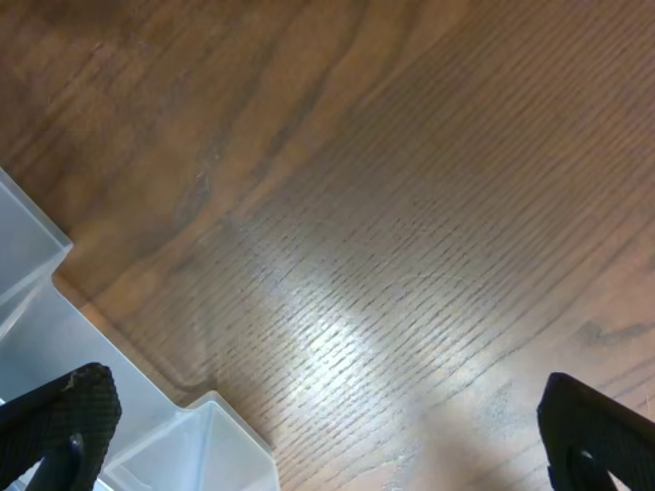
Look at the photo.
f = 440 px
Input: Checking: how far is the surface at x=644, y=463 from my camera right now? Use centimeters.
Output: 6.6 cm.
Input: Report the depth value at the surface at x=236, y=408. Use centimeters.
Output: 24.1 cm.
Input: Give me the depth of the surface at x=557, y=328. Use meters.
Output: 0.254 m.
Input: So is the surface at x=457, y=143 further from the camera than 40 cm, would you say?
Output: No.
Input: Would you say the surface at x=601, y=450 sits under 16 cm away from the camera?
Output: Yes.
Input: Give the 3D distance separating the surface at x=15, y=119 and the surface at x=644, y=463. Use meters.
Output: 0.230 m.
